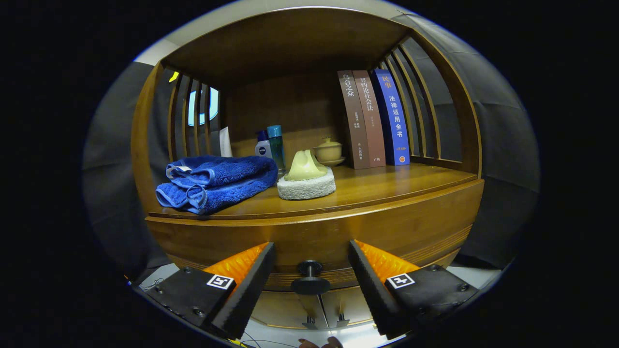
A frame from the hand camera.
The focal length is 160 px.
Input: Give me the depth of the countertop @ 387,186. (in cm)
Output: 17.9 centimetres
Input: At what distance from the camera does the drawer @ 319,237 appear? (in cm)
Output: 13.0 centimetres
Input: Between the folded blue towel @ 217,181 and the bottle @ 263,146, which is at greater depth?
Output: the bottle
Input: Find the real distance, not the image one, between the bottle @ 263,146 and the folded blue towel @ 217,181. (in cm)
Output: 26.9 centimetres
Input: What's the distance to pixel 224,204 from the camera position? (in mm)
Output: 162 millimetres
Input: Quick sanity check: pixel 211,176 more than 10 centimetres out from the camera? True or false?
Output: true
